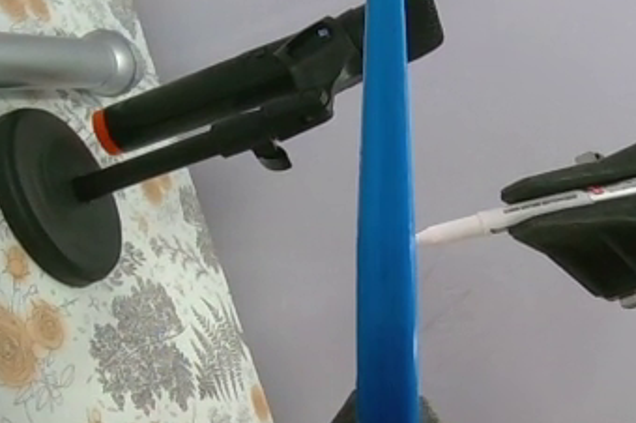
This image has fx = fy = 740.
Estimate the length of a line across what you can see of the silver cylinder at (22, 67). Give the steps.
True span ≈ 3.1 cm
Opposite edges: (22, 34), (22, 87)
Span in the image = 87 - 34 = 53 px
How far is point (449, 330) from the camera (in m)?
0.79
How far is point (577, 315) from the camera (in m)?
0.78
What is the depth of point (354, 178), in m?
0.78
